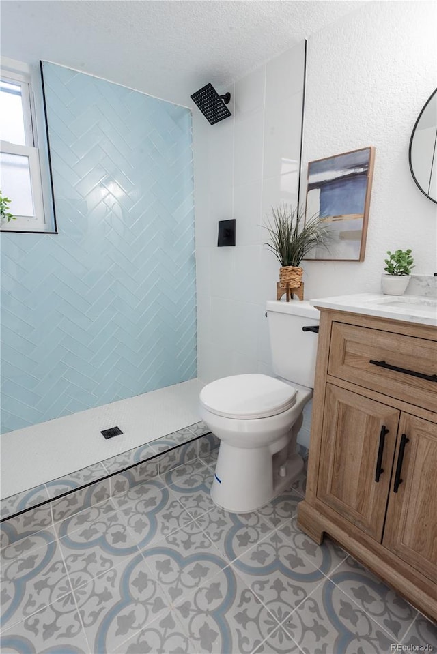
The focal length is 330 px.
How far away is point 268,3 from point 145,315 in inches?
66.9

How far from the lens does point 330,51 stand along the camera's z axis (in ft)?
4.75

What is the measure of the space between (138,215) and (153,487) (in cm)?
161

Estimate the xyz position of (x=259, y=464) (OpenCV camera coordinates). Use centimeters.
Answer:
(18, 61, 145)

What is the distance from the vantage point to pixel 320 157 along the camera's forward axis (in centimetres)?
156

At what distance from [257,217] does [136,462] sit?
1.46 metres

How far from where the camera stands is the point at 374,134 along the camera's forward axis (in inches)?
53.1

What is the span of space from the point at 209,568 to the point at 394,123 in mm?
1823

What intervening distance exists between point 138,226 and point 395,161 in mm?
1482

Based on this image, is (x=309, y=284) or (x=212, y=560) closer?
(x=212, y=560)

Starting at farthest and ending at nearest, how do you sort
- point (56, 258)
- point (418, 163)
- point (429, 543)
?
point (56, 258) > point (418, 163) > point (429, 543)

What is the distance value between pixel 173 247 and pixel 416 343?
5.76 feet

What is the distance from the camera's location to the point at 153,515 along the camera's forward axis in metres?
1.44

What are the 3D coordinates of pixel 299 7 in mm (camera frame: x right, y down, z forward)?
(329, -1303, 1342)

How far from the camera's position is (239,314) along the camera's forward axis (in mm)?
2131

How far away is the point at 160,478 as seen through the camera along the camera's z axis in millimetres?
1669

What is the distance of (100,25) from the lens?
1454 mm

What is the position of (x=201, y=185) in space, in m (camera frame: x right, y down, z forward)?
(-0.11, -0.97, 2.26)

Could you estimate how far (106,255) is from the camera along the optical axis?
206 centimetres

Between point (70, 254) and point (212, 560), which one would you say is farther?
point (70, 254)

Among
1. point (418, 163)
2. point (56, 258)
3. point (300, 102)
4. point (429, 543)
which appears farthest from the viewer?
point (56, 258)

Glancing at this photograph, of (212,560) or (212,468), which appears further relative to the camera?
(212,468)

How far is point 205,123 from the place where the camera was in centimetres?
214
